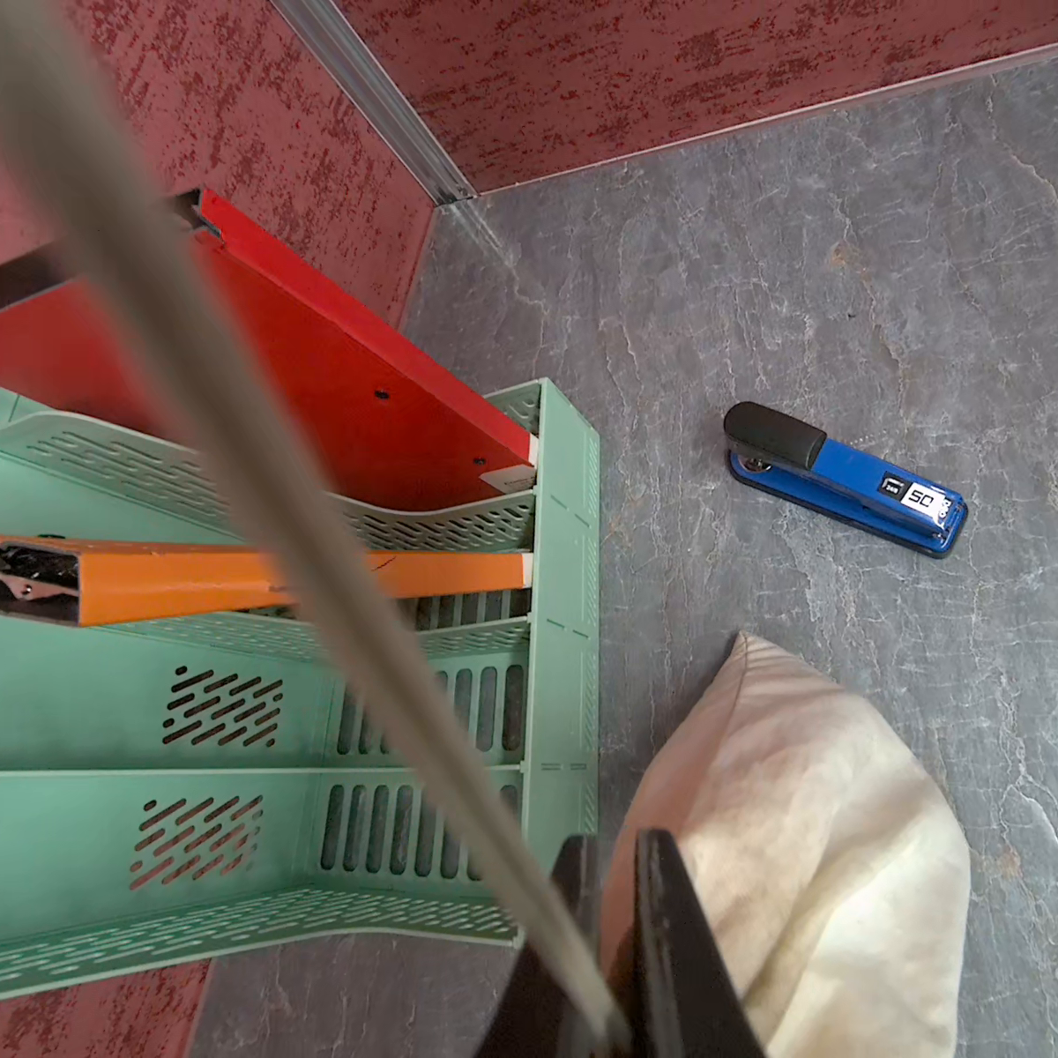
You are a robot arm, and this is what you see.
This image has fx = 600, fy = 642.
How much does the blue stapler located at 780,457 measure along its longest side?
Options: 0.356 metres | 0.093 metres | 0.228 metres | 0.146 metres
0.146 metres

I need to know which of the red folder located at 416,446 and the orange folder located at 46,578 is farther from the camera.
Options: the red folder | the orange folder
the red folder

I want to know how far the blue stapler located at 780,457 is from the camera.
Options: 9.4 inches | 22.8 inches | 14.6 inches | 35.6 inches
14.6 inches

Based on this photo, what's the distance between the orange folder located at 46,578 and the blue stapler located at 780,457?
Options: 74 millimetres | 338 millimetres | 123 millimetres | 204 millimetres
338 millimetres

